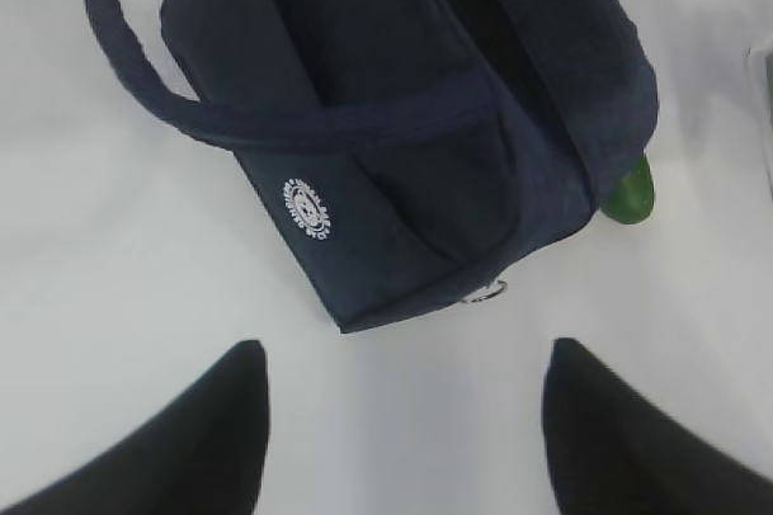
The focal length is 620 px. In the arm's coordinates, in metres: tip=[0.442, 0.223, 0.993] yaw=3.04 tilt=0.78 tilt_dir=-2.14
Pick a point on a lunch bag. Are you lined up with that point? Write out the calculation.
Lunch bag: pixel (396, 102)
Spot straight below the gripper: (217, 412)
Offset right in the image ≈ 0.017 m
Offset up in the image ≈ 0.090 m
Image right, in the arm's axes = (cos(yaw), sin(yaw)) = (cos(3.04), sin(3.04)) = (-0.995, 0.101)
Image up, in the arm's axes = (-sin(yaw), cos(yaw)) = (-0.101, -0.995)
Move = offset right × image right + offset up × image up = 0.017 × (-0.995, 0.101) + 0.090 × (-0.101, -0.995) = (-0.026, -0.088) m
Goal = tip + move = (0.442, 0.223) + (-0.026, -0.088) = (0.416, 0.135) m
Length of the move = √((-0.026)² + (-0.088)²) = 0.092 m
Lined up (within 0.02 m)? 0.092 ≥ 0.02, so no
